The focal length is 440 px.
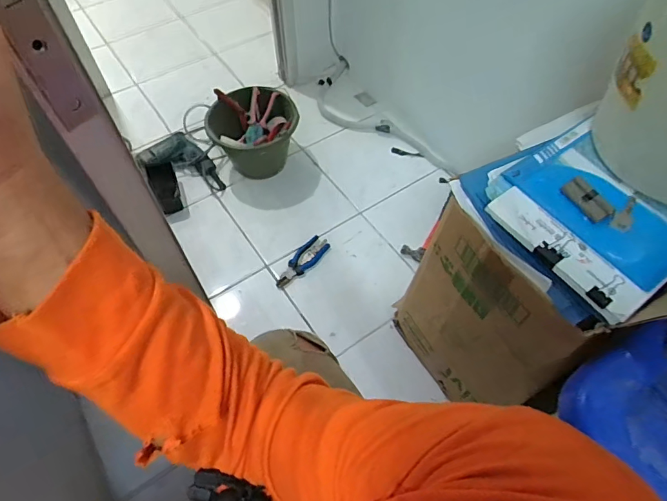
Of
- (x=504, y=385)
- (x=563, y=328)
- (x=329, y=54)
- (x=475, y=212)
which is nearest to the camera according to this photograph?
(x=563, y=328)

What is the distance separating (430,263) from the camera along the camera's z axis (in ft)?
2.479

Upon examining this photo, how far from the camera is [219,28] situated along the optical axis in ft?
5.690

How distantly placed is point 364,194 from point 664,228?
75.5cm

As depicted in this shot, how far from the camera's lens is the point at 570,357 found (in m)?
0.571

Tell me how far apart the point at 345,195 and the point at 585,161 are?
0.695 meters

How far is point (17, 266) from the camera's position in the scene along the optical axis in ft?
0.673

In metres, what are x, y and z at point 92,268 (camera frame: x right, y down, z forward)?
(-0.126, 0.009, 0.230)

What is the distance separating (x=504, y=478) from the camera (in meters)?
0.214

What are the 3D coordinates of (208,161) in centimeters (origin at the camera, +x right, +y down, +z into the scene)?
(-35.9, -25.7, 126.3)

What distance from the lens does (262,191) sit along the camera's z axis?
1252 mm

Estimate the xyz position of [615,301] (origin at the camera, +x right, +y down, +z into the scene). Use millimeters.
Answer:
(328, 60, 511)

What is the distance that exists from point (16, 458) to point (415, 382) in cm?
70.1

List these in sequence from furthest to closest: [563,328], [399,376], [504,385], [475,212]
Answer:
[399,376], [504,385], [475,212], [563,328]

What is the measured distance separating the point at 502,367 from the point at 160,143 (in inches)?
41.52

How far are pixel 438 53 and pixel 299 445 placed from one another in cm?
112.2

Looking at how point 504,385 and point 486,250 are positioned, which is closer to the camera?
point 486,250

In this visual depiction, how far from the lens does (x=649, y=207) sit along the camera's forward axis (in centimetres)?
55.3

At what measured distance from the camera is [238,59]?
1532 mm

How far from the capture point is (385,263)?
3.697 ft

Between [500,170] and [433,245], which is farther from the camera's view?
[433,245]

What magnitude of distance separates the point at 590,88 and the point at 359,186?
0.694 metres

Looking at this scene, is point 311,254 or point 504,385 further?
point 311,254
